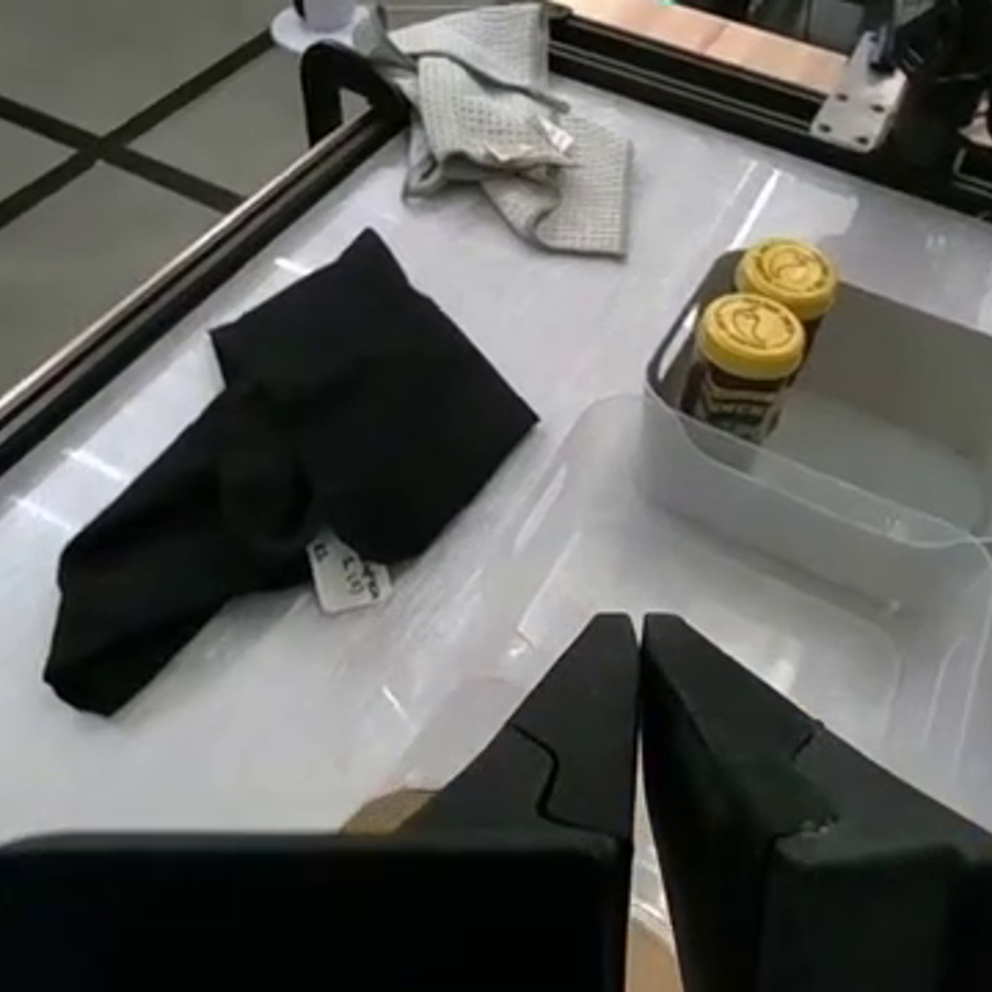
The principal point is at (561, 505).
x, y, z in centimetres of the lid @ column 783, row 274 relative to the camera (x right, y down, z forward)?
11.0, -11.3, 44.0
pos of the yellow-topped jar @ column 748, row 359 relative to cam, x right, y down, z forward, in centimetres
8.5, -6.5, 40.5
